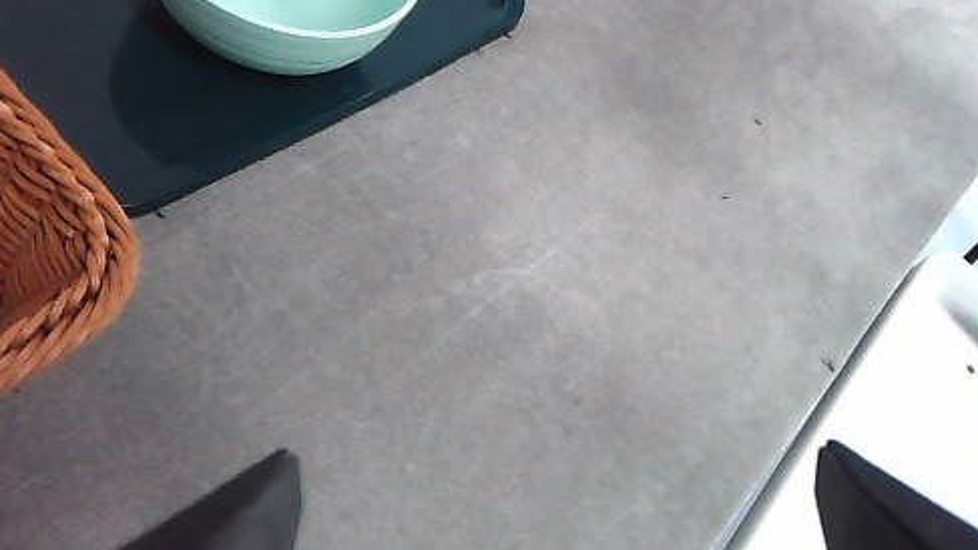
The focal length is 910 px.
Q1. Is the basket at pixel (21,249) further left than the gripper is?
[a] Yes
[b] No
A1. [a]

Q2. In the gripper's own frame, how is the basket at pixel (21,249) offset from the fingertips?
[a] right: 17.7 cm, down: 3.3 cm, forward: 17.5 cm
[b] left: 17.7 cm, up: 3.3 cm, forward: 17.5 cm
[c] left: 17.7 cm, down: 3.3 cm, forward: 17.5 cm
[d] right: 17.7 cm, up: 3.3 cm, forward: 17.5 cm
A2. [c]

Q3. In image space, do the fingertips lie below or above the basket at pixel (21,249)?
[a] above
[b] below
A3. [b]

